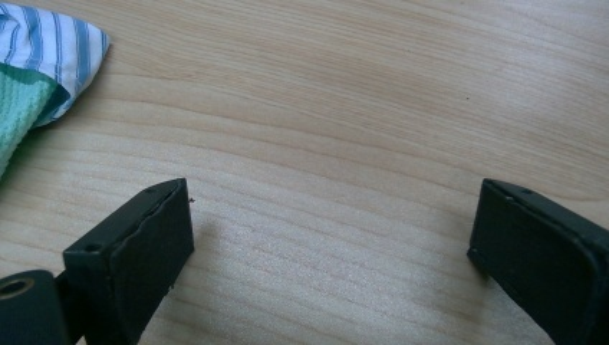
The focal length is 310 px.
Q: camera to the spot at pixel column 493, row 76 distance pls
A: 129 mm
Q: In terms of depth, which comes first from the camera: the spot at pixel column 177, row 25 or the spot at pixel column 204, row 282?
A: the spot at pixel column 204, row 282
Q: Can you see whether the spot at pixel column 412, row 178 or the spot at pixel column 289, row 324 is farther from the camera?
A: the spot at pixel column 412, row 178
Q: How far back from the lens is the spot at pixel column 49, row 29?
A: 121 mm
Q: Guess how far the spot at pixel column 292, row 196 is from the lens.
A: 105 mm
